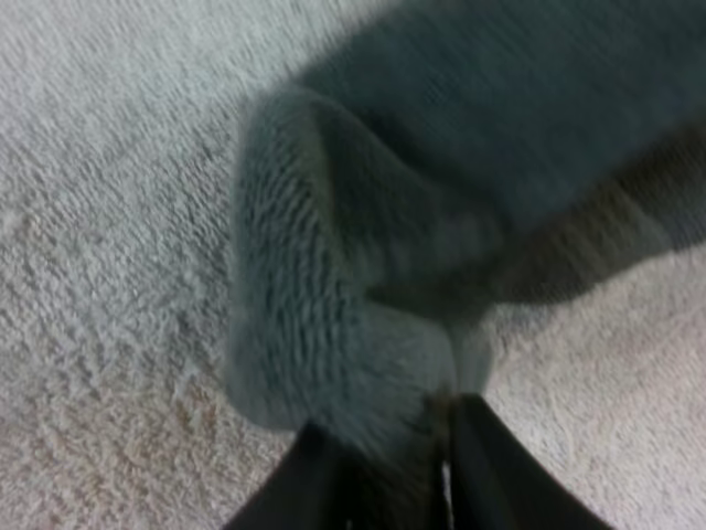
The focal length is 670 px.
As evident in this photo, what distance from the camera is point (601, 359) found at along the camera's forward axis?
241 mm

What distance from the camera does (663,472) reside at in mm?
239

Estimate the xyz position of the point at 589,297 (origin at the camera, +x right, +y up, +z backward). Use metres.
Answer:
(0.051, -0.005, -0.154)

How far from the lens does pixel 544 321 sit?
151mm

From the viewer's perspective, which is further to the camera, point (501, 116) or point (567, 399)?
point (567, 399)

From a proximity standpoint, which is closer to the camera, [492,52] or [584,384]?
[492,52]

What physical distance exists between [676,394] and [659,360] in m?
0.013

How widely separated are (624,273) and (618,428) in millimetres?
105

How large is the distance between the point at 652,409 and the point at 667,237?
0.104 meters

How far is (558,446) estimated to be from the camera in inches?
9.40

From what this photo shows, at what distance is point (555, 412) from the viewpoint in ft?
0.785

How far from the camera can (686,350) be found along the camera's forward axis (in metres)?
0.243

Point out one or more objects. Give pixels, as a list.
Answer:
- towel (332, 277)

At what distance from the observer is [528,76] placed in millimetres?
136

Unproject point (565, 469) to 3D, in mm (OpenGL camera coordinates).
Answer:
(69, -68, -238)

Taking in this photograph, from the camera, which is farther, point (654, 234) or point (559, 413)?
point (559, 413)

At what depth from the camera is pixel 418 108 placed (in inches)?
5.31
